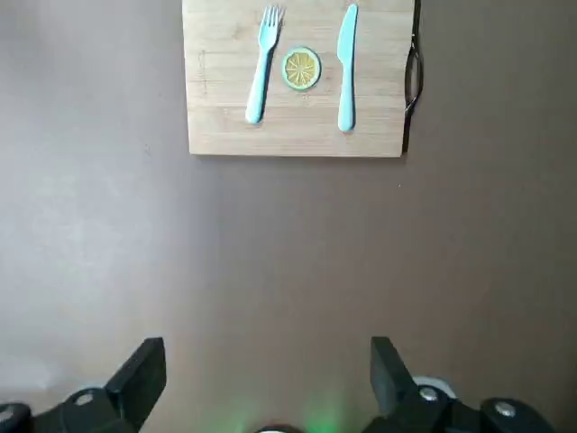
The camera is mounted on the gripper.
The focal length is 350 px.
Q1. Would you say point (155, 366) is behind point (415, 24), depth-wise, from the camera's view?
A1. No

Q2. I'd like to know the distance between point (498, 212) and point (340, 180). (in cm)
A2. 26.6 cm

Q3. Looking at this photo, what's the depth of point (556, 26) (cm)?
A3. 50.3 cm

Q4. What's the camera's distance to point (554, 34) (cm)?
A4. 50.6 cm

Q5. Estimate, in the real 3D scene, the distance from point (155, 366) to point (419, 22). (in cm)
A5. 56.3 cm

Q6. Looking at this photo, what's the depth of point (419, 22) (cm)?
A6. 50.7 cm

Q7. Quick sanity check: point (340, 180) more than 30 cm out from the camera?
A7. Yes

